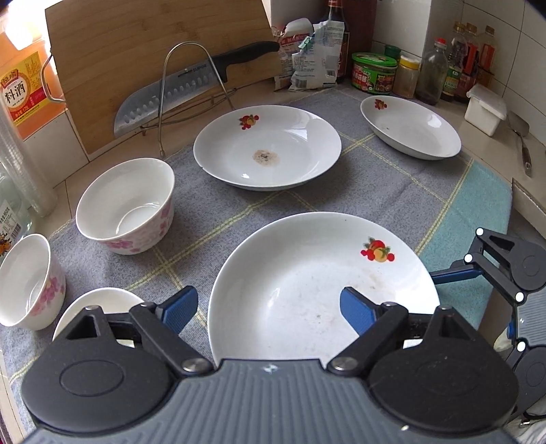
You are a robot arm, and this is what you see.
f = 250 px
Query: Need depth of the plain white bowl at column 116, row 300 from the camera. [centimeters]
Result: about 14.9 centimeters
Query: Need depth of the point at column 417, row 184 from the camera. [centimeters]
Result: about 29.0 centimeters
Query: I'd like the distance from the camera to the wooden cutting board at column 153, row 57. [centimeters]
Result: about 26.4 centimeters
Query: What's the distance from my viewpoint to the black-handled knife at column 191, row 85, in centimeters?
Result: about 30.8 centimeters
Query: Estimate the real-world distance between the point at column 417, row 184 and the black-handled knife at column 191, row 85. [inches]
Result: about 13.3 inches
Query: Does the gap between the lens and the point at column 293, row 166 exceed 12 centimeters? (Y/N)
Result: Y
